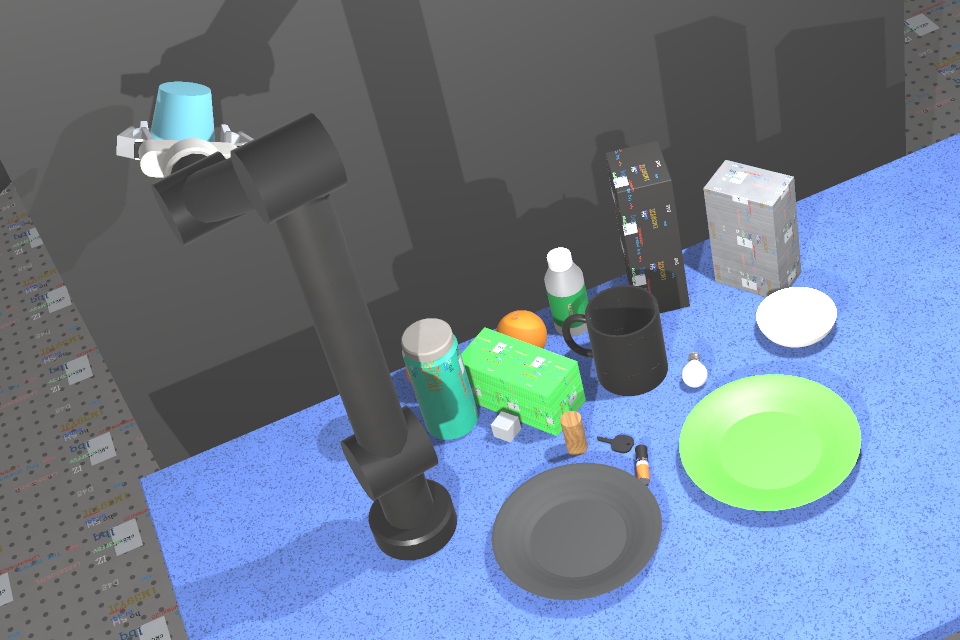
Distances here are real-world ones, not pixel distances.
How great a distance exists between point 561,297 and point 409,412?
31.8cm

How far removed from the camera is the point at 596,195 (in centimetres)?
244.5

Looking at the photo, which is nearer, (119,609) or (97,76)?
(97,76)

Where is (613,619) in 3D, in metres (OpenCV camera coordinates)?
(0.142, 0.319, 1.700)

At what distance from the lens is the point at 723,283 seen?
6.648 ft

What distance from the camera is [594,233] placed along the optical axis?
249.1 cm

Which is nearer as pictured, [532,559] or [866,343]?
[532,559]

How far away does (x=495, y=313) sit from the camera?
2.518m

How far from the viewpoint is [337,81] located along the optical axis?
2.151m

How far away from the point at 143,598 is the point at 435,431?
135.2 cm

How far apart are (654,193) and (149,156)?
587 millimetres

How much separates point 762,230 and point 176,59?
0.773 metres

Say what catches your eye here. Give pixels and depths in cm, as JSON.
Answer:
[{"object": "cube", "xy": [506, 426], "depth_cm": 189.5}, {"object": "plate", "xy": [576, 531], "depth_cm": 178.8}]

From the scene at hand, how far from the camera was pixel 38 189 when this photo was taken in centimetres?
208.4

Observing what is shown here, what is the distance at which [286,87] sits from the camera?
2.128 m

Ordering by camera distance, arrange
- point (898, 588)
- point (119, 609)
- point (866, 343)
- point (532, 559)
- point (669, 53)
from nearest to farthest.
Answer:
point (898, 588) → point (532, 559) → point (866, 343) → point (669, 53) → point (119, 609)

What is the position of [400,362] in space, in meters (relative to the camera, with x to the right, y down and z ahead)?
(-0.125, 0.067, 2.507)

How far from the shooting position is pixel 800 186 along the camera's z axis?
259.4 centimetres
